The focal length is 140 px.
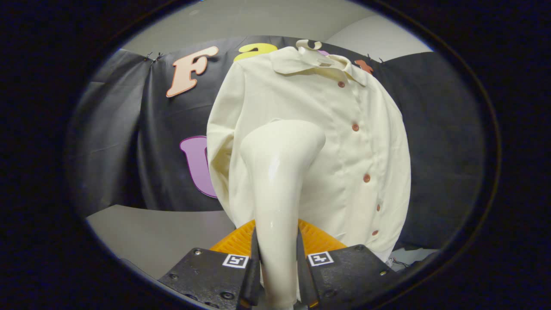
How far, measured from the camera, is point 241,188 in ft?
0.56

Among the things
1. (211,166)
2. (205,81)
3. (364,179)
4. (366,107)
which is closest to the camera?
(211,166)

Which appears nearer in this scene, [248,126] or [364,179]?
[248,126]

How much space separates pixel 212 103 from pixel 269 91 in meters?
0.41

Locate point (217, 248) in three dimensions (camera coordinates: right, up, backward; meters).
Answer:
(-0.045, -0.073, -0.077)

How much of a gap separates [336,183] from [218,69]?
67.6 centimetres

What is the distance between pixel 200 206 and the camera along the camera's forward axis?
53.1 centimetres

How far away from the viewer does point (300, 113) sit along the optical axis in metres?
0.19

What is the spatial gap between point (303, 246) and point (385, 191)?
244mm

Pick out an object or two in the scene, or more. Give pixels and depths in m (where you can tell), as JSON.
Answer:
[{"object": "black booth wall", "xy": [435, 142]}, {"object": "cream garment steamer", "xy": [277, 172]}, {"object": "cream button-front shirt", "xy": [344, 150], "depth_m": 0.201}, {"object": "hanger", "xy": [302, 44]}]

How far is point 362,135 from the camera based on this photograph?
0.689 ft

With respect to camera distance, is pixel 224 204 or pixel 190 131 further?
pixel 190 131

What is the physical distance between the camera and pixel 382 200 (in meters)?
0.22

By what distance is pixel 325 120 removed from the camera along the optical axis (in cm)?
19.8

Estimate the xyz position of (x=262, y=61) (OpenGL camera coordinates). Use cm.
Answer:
(-2.9, 20.7, -19.5)

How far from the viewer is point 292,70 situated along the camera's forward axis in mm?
191

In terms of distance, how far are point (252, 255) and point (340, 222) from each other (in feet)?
0.55

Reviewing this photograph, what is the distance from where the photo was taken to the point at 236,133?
175 mm
